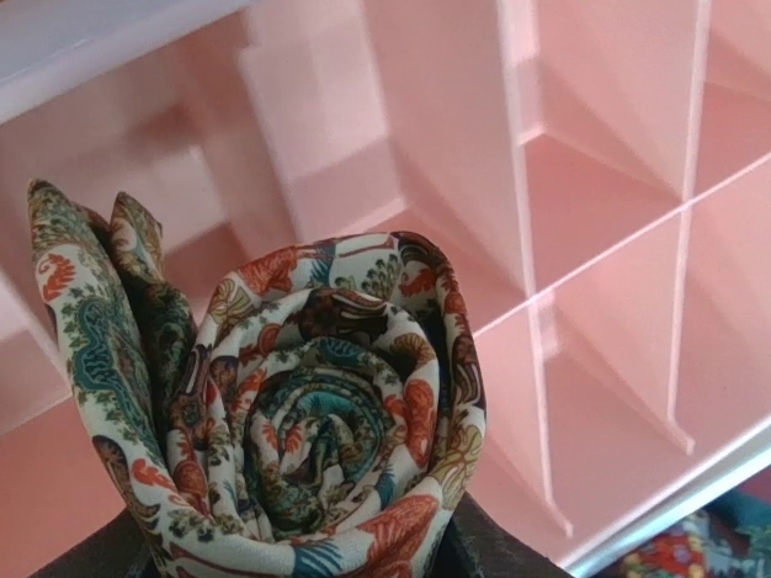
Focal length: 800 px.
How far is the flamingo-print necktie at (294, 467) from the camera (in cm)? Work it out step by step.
True size ≈ 4.6 cm
Edges: (137, 519), (483, 405)
Size in the image = √((483 − 137)² + (519 − 405)²) = 364 px
Depth = focal length × true size / size in the image = 800 × 4.6 / 364 = 10.1 cm
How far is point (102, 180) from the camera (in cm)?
22.2
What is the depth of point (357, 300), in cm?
11.1
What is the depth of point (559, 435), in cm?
32.8
